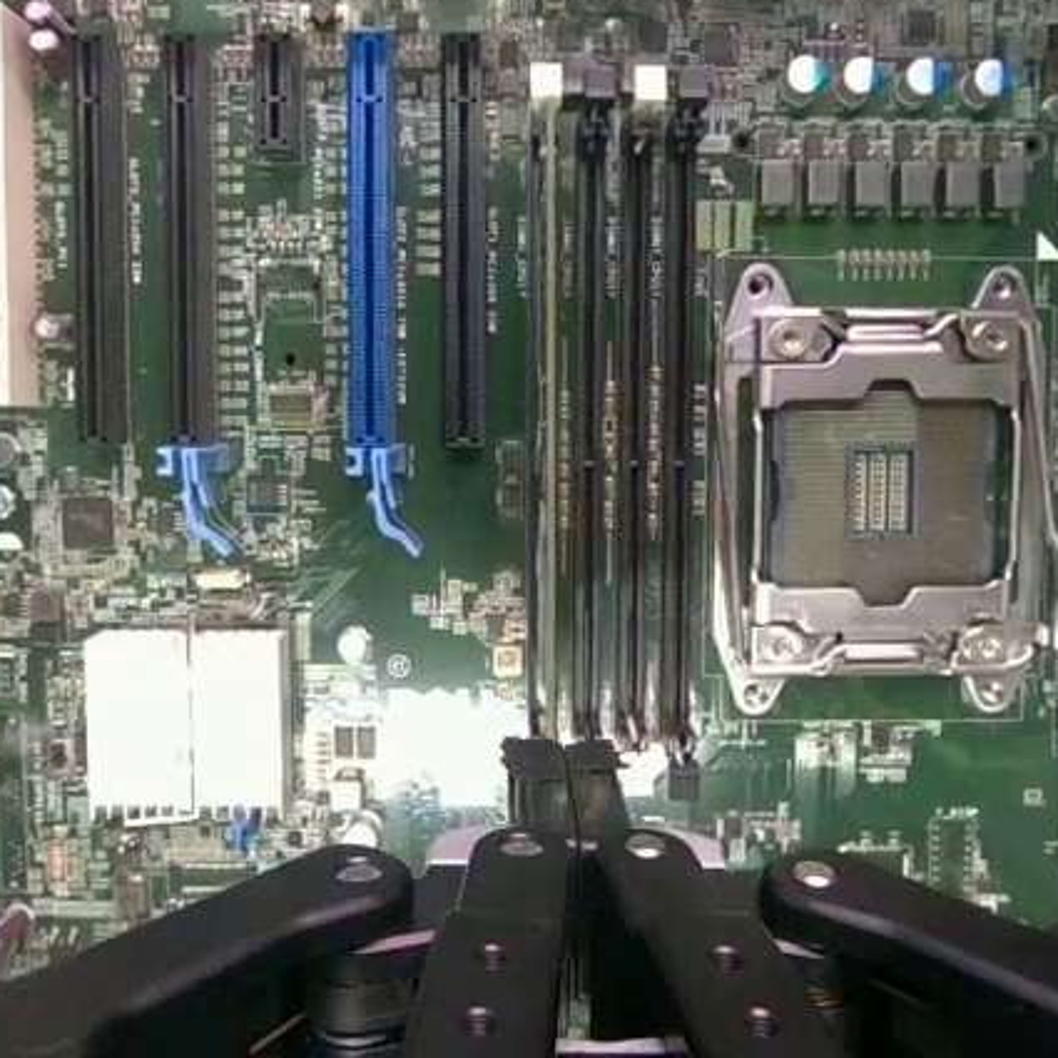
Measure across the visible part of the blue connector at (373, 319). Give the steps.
Real size ≈ 11.0 cm
Edges: (356, 31), (386, 535)
Size in the image = √((386 − 356)² + (535 − 31)²) = 505 px
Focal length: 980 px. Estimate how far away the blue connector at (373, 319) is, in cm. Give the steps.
Distance = focal length × real size / size in the image = 980 × 11.0 / 505 = 21.3 cm
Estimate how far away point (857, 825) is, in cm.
23.2
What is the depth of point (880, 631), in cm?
22.6
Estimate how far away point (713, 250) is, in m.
0.224
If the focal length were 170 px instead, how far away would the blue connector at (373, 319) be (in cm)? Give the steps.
Distance = focal length × real size / size in the image = 170 × 11.0 / 505 = 3.7 cm
